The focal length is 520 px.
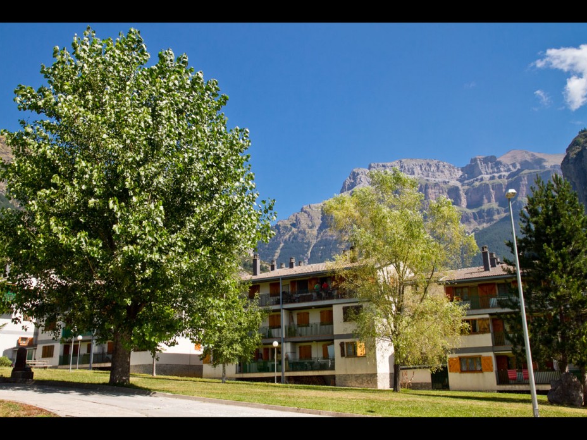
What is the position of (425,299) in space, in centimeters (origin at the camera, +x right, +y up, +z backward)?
(809, -487, -3217)

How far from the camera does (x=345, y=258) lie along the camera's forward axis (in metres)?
35.4

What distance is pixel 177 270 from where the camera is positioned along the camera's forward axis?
18.9 meters

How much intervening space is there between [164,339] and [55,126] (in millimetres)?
9178

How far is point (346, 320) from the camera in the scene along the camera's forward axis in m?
44.6

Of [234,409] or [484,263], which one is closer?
[234,409]

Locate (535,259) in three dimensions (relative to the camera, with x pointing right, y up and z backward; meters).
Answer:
(13.93, -2.28, -30.23)

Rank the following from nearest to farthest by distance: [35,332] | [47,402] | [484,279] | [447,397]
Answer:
[47,402], [447,397], [484,279], [35,332]

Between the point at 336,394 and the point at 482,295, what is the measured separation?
2340 cm

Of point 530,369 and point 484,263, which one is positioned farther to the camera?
point 484,263

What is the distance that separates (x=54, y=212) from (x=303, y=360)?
31891mm

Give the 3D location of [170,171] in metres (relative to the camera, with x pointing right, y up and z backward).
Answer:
(-4.75, 1.87, -20.19)

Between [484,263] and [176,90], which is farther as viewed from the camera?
[484,263]

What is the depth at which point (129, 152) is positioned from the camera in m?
18.9

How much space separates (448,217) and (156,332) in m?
21.6

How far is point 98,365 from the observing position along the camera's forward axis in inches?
2071

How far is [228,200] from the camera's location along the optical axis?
20844 mm

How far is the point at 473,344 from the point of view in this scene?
142 feet

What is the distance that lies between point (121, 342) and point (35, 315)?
12.1ft

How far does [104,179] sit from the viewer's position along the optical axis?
1888 cm

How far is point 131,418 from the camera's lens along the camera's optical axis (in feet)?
40.4

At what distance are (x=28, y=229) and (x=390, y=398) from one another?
17.4 meters

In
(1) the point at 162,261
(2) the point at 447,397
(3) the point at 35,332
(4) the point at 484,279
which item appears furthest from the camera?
(3) the point at 35,332
